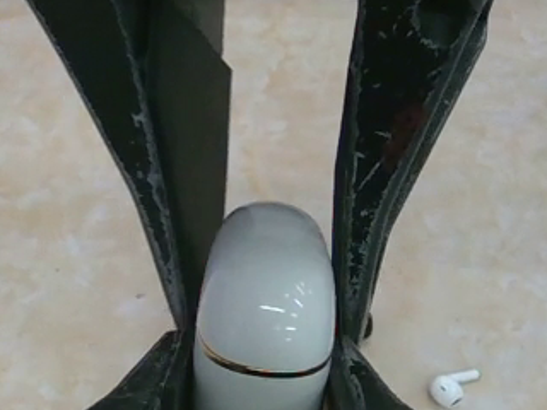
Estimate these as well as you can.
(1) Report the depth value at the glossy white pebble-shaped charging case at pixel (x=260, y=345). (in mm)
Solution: 109mm
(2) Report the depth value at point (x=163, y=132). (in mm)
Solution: 129mm
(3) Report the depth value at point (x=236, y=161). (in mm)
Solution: 546mm
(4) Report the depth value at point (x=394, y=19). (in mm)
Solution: 105mm
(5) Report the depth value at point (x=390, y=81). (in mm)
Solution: 112mm
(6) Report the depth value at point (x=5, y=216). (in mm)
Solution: 532mm
